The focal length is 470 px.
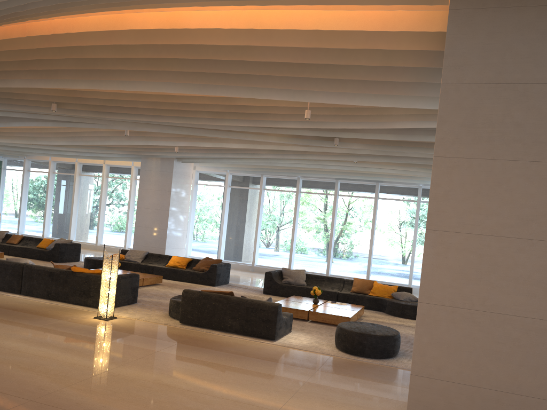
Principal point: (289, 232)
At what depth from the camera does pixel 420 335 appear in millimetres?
4038

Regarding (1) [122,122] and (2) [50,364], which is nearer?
(2) [50,364]

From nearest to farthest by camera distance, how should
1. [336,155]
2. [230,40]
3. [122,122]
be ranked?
[230,40] < [122,122] < [336,155]

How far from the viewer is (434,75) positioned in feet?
18.6

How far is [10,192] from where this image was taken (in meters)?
20.9

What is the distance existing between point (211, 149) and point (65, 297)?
617cm

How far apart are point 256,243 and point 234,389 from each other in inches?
477

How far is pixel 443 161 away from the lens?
13.1 ft

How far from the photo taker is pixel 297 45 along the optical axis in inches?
213

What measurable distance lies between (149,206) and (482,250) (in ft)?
43.5

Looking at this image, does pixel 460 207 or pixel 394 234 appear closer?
pixel 460 207

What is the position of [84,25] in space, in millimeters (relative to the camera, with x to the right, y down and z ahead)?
(-2542, -2559, 5853)

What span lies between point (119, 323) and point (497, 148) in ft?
19.6

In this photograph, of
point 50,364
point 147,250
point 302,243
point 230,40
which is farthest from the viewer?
point 302,243

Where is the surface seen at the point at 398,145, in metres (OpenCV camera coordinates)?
(2.16, -1.73, 9.43)

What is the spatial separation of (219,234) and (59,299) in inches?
373

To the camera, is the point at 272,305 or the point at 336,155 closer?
the point at 272,305

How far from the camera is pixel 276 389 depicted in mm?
5139

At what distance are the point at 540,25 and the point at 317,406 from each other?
3.95 meters

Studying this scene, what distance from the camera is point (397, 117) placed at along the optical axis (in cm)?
741

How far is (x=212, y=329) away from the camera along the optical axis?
24.8 ft

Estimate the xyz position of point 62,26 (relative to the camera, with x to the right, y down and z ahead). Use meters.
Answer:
(-2.87, -2.60, 5.98)

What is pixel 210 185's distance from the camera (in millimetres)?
17805
